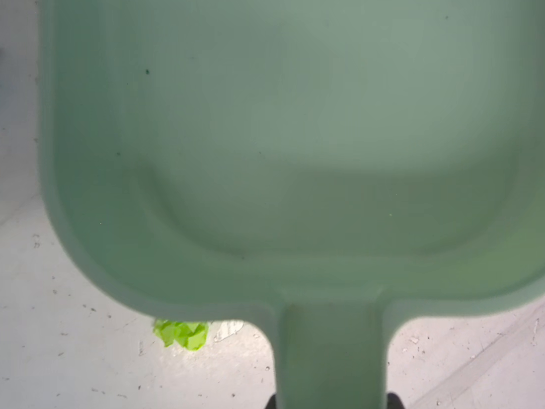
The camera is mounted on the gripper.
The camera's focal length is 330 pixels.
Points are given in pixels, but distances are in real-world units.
[request] Please estimate how far point (89, 97) lies from point (43, 377). Tell me briefly.
[reply] 5.9 inches
[request] Which of point (57, 354) and point (89, 97) is the camera farther from? Answer in a sentence.
[reply] Point (57, 354) sits farther back.
[request] Which is closest to the camera between point (200, 373) and point (371, 52)? Answer in a sentence.
[reply] Point (371, 52) is closer.
